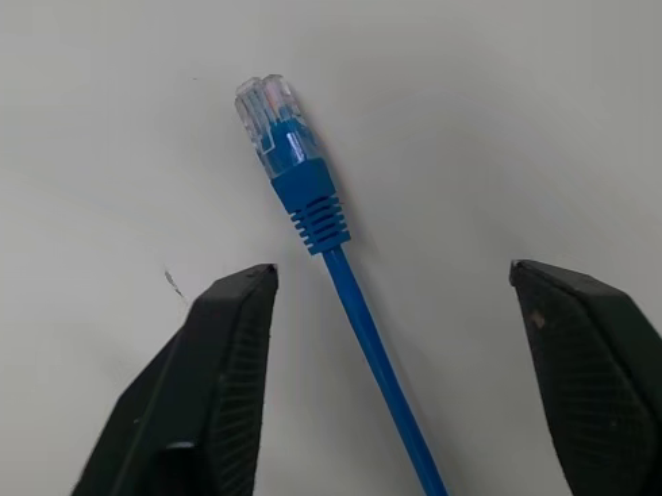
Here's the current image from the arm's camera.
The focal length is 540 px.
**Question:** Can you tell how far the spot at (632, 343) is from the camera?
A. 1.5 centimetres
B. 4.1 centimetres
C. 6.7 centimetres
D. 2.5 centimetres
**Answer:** C

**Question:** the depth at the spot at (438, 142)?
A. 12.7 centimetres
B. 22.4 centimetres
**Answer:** A

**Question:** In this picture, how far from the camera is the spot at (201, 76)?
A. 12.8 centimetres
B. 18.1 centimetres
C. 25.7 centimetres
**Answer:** A

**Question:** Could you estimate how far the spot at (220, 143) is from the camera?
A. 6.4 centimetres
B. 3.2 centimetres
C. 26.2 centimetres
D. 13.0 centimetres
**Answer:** D

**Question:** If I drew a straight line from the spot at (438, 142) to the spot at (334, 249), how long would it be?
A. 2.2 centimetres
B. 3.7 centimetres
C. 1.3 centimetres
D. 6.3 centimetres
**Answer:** B

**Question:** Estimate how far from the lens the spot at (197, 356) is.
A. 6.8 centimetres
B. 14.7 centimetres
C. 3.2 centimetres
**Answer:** A

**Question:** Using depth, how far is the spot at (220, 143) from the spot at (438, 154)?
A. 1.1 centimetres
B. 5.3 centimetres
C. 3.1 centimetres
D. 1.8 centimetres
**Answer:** B

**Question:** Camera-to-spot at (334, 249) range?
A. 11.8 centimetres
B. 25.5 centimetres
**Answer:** A

